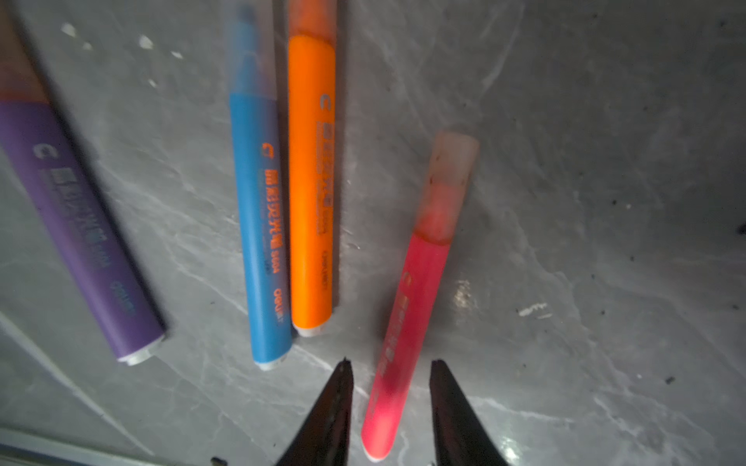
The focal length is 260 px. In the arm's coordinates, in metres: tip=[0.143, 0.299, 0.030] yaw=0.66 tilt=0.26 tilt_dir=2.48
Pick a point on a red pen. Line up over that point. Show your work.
Red pen: at (407, 322)
Where the gripper would land: (388, 353)
Offset right in the picture ≈ 0.007 m
Offset up in the picture ≈ 0.014 m
Picture right, in the arm's axes = (cos(yaw), sin(yaw)) = (cos(0.66), sin(0.66)) = (0.790, 0.613)
Picture up, in the arm's axes = (-sin(yaw), cos(yaw)) = (-0.613, 0.790)
Move = offset right × picture right + offset up × picture up = 0.007 × (0.790, 0.613) + 0.014 × (-0.613, 0.790) = (-0.003, 0.015) m
Target = tip + move = (0.143, 0.299) + (-0.003, 0.015) = (0.140, 0.314) m
Length of the move = √((-0.003)² + 0.015²) = 0.015 m
Already lined up (within 0.02 m)? 0.015 < 0.02, so yes
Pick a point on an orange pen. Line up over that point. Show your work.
Orange pen: at (311, 181)
Where the gripper would land: (388, 353)
Offset right in the picture ≈ -0.027 m
Offset up in the picture ≈ 0.064 m
Picture right, in the arm's axes = (cos(yaw), sin(yaw)) = (cos(0.66), sin(0.66)) = (0.790, 0.613)
Picture up, in the arm's axes = (-sin(yaw), cos(yaw)) = (-0.613, 0.790)
Move = offset right × picture right + offset up × picture up = -0.027 × (0.790, 0.613) + 0.064 × (-0.613, 0.790) = (-0.061, 0.034) m
Target = tip + move = (0.143, 0.299) + (-0.061, 0.034) = (0.082, 0.333) m
Length of the move = √((-0.061)² + 0.034²) = 0.070 m
Already lined up (within 0.02 m)? 0.070 ≥ 0.02, so no
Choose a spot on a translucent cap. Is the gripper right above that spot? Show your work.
Translucent cap: at (448, 189)
Where the gripper would land: (388, 353)
Offset right in the picture ≈ 0.020 m
Offset up in the picture ≈ 0.062 m
Picture right, in the arm's axes = (cos(yaw), sin(yaw)) = (cos(0.66), sin(0.66)) = (0.790, 0.613)
Picture up, in the arm's axes = (-sin(yaw), cos(yaw)) = (-0.613, 0.790)
Move = offset right × picture right + offset up × picture up = 0.020 × (0.790, 0.613) + 0.062 × (-0.613, 0.790) = (-0.022, 0.061) m
Target = tip + move = (0.143, 0.299) + (-0.022, 0.061) = (0.121, 0.360) m
Length of the move = √((-0.022)² + 0.061²) = 0.065 m
Lined up (within 0.02 m)? 0.065 ≥ 0.02, so no
